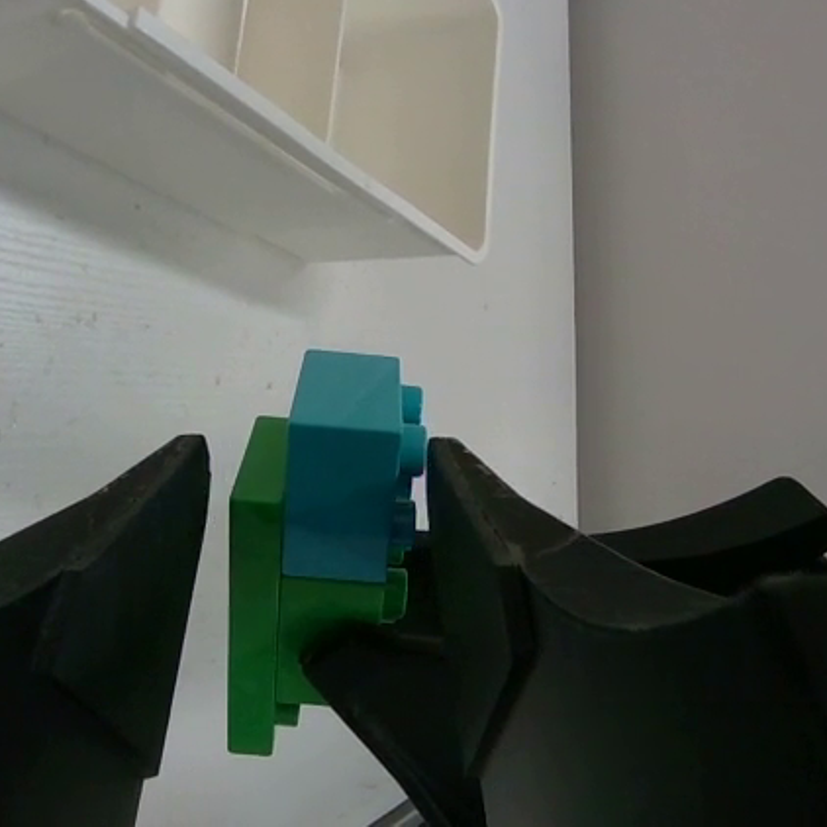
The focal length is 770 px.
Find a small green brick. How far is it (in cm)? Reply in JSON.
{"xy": [255, 714], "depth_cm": 15.5}
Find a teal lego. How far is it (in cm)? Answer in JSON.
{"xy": [355, 424], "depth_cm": 13.0}
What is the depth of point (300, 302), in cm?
39.1
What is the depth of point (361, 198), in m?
0.291
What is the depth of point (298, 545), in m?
0.138
